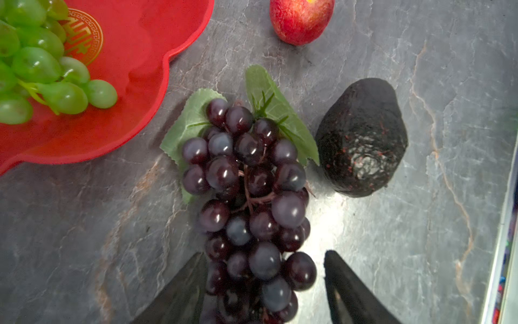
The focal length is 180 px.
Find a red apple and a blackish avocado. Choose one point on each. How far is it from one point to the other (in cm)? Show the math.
Red apple: pixel (299, 18), depth ~ 14.6 cm
Blackish avocado: pixel (362, 141), depth ~ 11.4 cm
Difference across the image ~ 10.0 cm
Depth difference = 14.6 - 11.4 = 3.2 cm
Straight-line distance = sqrt(difference across the image**2 + depth difference**2) = sqrt(10.0**2 + 3.2**2) = 10.5 cm
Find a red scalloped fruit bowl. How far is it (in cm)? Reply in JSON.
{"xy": [144, 27], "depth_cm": 16.2}
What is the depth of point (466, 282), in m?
0.16
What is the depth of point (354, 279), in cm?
7.2
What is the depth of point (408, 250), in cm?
16.0
